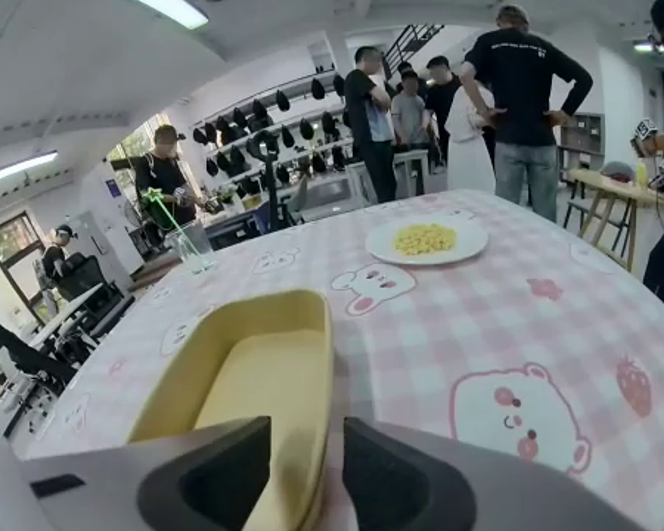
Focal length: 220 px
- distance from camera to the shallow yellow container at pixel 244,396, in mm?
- 159 millimetres.
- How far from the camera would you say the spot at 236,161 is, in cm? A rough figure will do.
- It's 272 centimetres away.
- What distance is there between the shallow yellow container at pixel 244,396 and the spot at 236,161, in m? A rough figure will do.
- It comes to 3.18 metres.
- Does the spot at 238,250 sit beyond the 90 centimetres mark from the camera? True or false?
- false
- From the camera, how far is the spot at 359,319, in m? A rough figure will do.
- About 0.21 metres.
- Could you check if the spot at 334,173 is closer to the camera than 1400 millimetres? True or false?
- false
